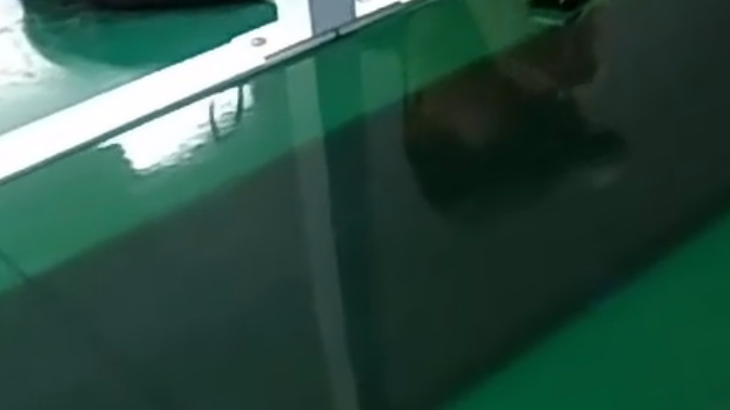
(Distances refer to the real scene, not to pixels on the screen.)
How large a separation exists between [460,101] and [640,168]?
231mm

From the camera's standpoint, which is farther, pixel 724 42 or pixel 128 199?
pixel 724 42

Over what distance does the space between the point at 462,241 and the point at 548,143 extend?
17.1 cm

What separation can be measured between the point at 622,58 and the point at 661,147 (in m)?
0.116

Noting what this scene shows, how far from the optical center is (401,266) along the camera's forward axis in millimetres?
1429

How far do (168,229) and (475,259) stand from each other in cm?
88.8

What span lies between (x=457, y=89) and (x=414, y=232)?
214mm

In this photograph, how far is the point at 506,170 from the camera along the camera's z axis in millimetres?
1403

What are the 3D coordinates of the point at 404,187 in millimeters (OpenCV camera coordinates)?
(52, -22, 1419)

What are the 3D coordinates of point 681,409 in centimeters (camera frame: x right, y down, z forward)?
(13.0, 8.4, 43.4)

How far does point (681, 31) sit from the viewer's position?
1192mm

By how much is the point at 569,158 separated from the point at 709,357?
89.1cm

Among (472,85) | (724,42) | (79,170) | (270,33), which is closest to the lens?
(79,170)

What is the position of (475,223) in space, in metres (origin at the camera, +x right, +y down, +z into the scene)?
(0.146, 0.025, 1.406)

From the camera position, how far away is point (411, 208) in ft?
4.659

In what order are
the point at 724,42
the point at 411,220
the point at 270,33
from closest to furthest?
the point at 270,33 < the point at 724,42 < the point at 411,220

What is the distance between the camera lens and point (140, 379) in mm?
460

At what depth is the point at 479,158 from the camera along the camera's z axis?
1331mm

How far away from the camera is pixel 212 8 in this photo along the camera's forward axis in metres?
0.803

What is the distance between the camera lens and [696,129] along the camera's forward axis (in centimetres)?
119.0

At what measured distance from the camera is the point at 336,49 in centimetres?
73.8

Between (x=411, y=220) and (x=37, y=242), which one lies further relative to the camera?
(x=411, y=220)

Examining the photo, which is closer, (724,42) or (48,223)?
(48,223)
